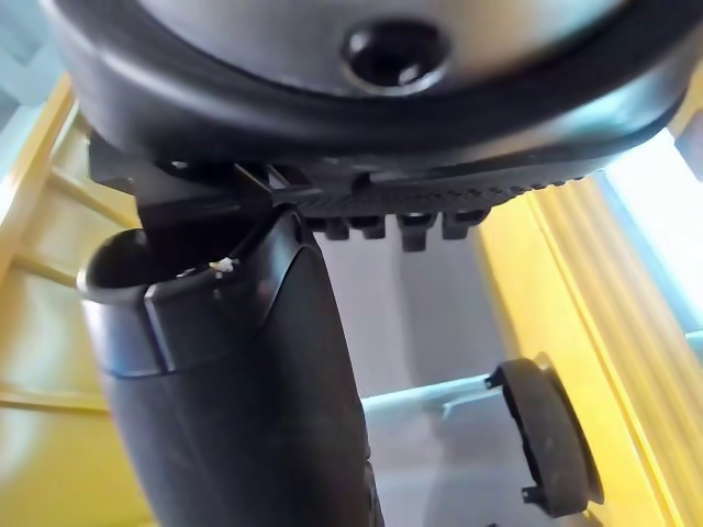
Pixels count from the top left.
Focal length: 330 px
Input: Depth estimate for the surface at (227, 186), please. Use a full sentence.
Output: Relative to the camera, the surface at (227, 186) sits at a depth of 7.1 cm.
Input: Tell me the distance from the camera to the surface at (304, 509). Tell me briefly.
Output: The surface at (304, 509) sits 6.9 cm from the camera.
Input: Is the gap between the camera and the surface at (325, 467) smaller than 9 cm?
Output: Yep.
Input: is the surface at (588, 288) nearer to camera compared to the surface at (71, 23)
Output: Nope.
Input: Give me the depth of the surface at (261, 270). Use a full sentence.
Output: Along the camera's viewing axis, the surface at (261, 270) is 6.1 cm out.
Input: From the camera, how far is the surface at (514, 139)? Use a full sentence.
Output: Relative to the camera, the surface at (514, 139) sits at a depth of 5.7 cm.
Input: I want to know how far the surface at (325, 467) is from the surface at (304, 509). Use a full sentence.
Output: As the crow flies, the surface at (325, 467) to the surface at (304, 509) is 0.9 cm.
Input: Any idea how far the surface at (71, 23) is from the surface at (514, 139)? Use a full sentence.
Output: The surface at (71, 23) and the surface at (514, 139) sit about 7.1 cm from each other.
